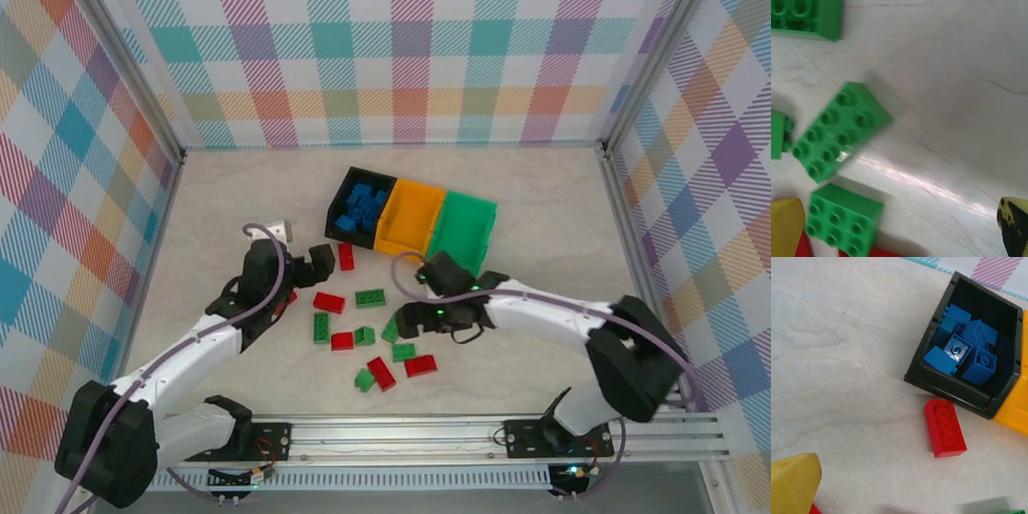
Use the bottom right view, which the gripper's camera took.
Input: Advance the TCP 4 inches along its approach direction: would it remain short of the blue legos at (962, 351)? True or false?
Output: True.
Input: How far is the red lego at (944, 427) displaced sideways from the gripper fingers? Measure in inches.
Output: Right 0.9 inches.
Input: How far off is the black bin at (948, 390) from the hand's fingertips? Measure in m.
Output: 0.164 metres.
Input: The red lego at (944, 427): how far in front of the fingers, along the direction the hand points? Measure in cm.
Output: 12.4 centimetres.
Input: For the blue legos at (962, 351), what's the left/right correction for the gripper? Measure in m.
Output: Right 0.053 metres.
